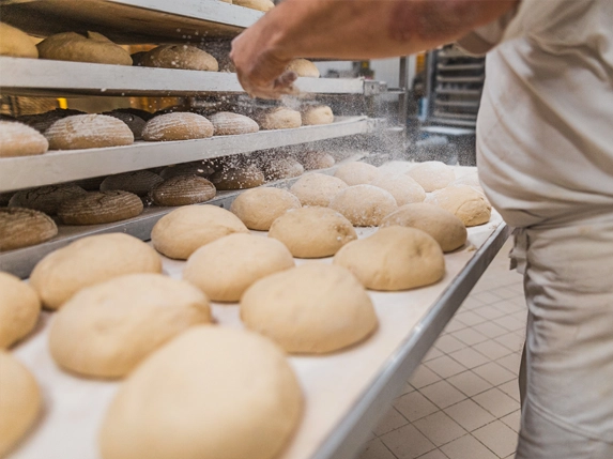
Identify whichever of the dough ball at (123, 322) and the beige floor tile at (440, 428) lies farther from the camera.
The beige floor tile.

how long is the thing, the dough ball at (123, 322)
20.0 centimeters.

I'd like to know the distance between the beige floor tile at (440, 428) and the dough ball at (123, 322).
103.7 centimeters.

